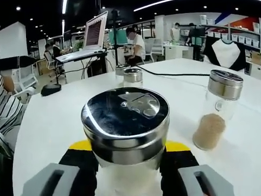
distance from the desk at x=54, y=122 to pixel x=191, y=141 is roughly 29.7 centimeters
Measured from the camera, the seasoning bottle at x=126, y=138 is 5.1 centimeters away.
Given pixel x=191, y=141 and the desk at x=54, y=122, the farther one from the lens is the desk at x=54, y=122.
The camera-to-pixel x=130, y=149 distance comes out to 5.3 centimeters.
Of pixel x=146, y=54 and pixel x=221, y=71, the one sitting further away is pixel x=146, y=54.
